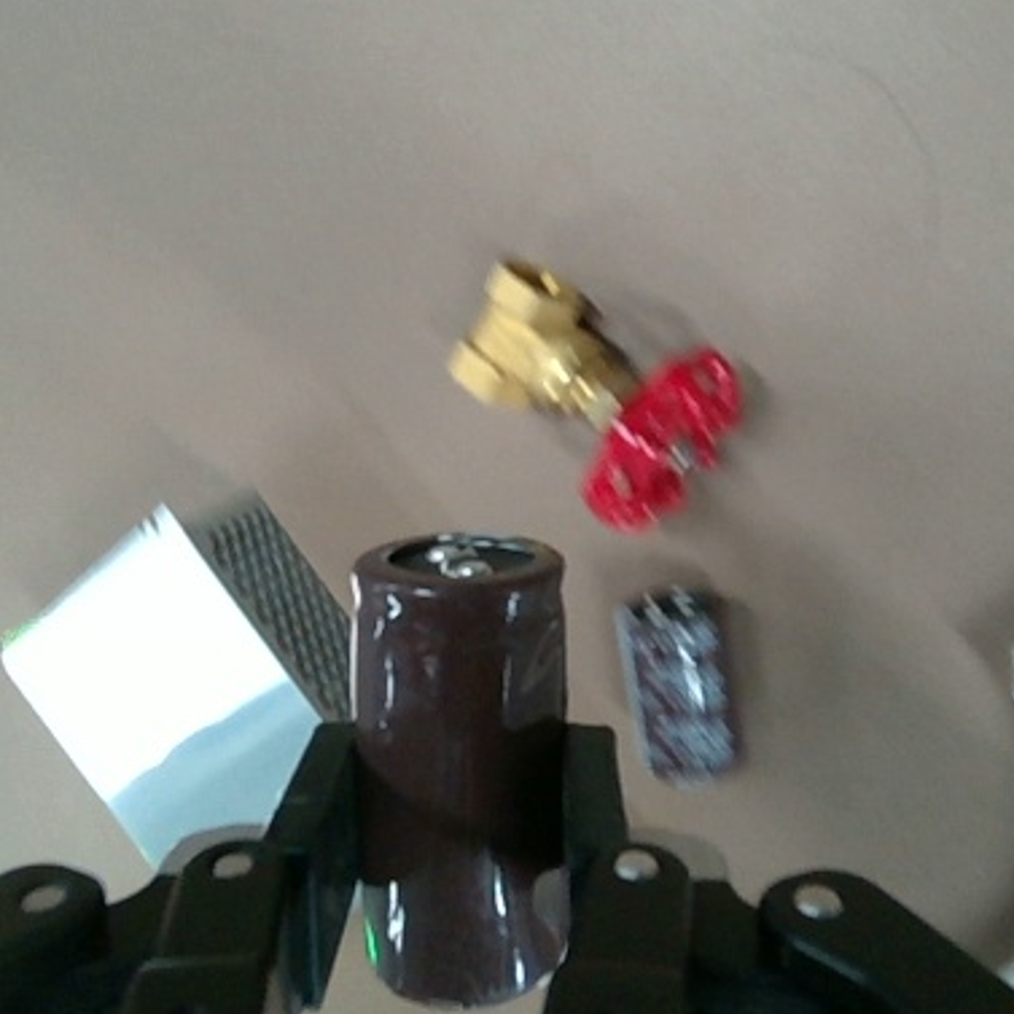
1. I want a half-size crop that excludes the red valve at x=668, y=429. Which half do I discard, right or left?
right
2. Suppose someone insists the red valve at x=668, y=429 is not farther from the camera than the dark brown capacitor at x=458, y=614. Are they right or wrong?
wrong
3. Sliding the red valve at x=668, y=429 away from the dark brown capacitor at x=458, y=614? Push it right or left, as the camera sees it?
right
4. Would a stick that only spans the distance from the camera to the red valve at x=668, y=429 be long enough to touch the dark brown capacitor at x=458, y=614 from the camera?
yes
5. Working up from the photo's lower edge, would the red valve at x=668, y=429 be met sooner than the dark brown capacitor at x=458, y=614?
no
